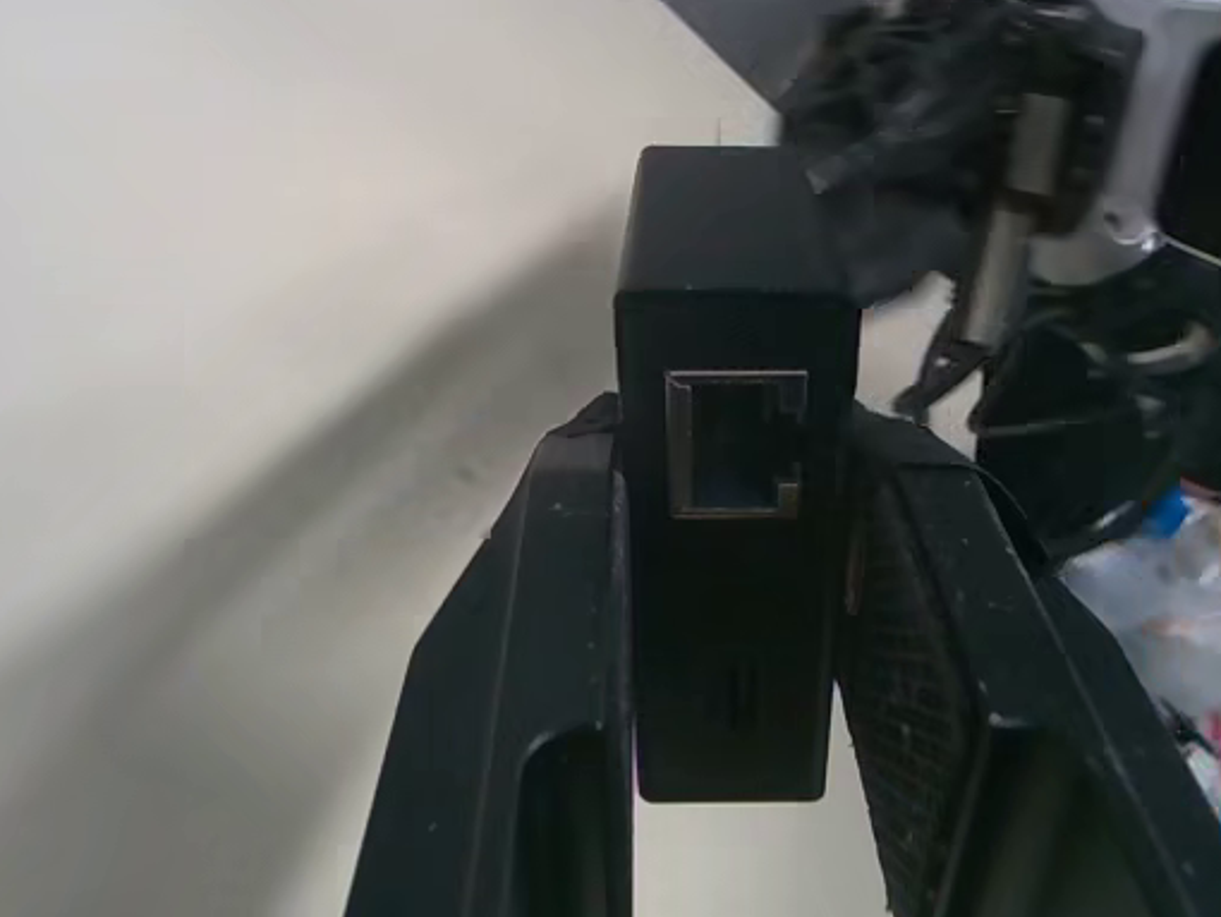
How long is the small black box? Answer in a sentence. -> The length of the small black box is about 2.7 inches.
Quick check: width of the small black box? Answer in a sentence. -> The span of the small black box from edge to edge is 0.7 inches.
